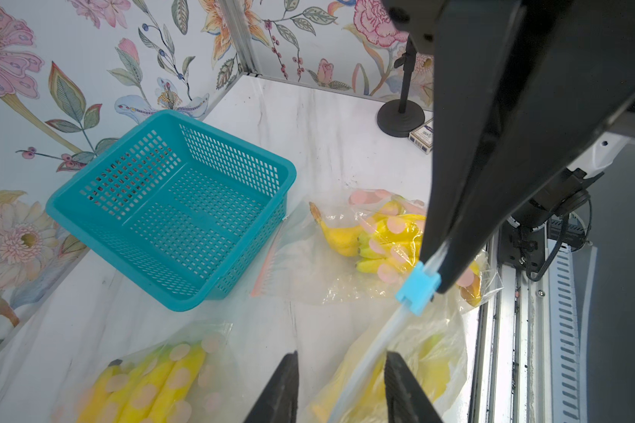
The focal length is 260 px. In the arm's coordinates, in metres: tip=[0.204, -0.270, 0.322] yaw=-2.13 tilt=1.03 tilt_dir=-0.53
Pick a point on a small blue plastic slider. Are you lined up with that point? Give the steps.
Small blue plastic slider: at (421, 285)
Spot straight below the gripper: (355, 386)
Gap right in the picture ≈ 0.028 m
Gap up in the picture ≈ 0.022 m
Picture right, in the arm's axes = (cos(yaw), sin(yaw)) = (cos(-2.13), sin(-2.13)) = (-0.531, -0.848)
Picture up, in the arm's axes = (-sin(yaw), cos(yaw)) = (0.848, -0.531)
Move = gap right × picture right + gap up × picture up = 0.028 × (-0.531, -0.848) + 0.022 × (0.848, -0.531) = (0.004, -0.035) m
Goal = tip + move = (0.204, -0.270) + (0.004, -0.035) = (0.208, -0.305) m
Length of the move = √(0.004² + (-0.035)²) = 0.035 m
Lined up (within 0.02 m)? 0.035 ≥ 0.02, so no
